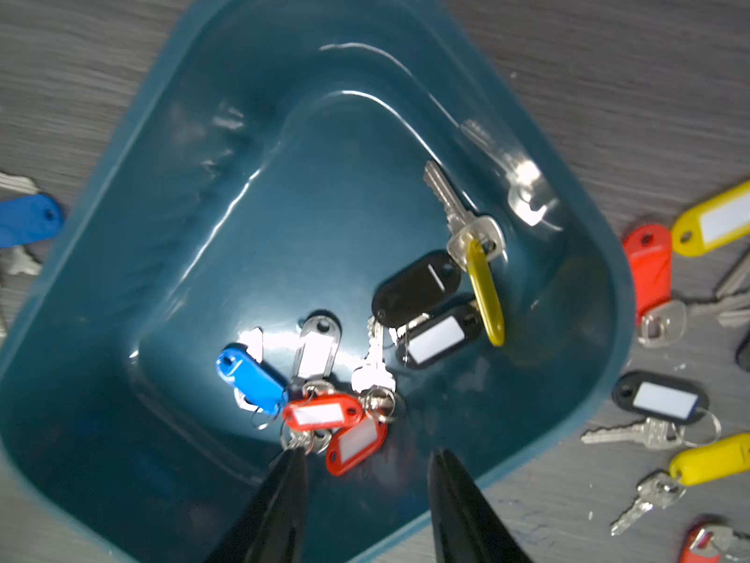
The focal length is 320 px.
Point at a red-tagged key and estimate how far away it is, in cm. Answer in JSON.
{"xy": [359, 440], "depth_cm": 18.5}
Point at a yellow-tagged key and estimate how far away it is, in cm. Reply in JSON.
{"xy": [734, 454], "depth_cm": 17.5}
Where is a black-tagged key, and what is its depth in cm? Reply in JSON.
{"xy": [425, 284], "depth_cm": 16.1}
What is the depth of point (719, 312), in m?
0.154
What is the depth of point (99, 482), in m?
0.158
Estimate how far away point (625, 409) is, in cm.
17.4
